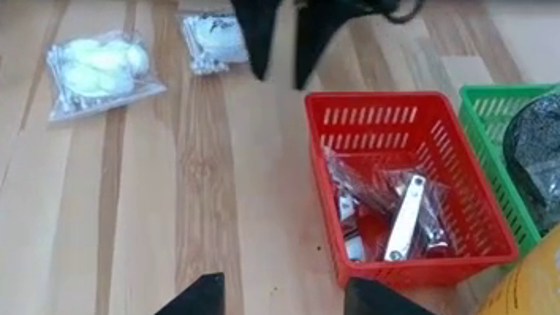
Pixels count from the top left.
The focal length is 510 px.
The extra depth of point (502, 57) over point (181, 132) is 122 mm.
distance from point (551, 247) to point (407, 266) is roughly 83 mm
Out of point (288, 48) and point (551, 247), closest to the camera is point (551, 247).
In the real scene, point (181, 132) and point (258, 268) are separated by 143 mm, point to point.
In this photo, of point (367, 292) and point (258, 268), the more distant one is point (258, 268).
